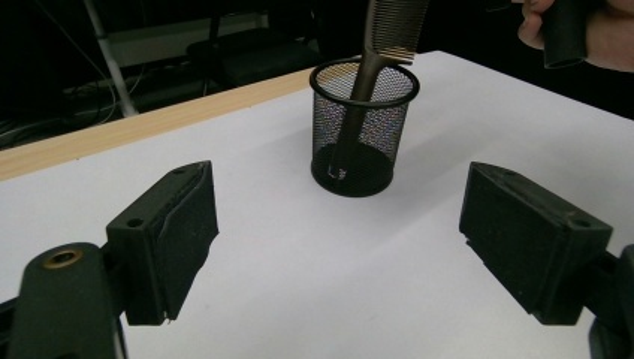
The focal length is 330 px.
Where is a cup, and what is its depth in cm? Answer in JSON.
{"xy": [362, 127], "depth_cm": 25.5}
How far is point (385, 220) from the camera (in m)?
0.282
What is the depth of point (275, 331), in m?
0.208
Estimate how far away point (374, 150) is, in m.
0.273
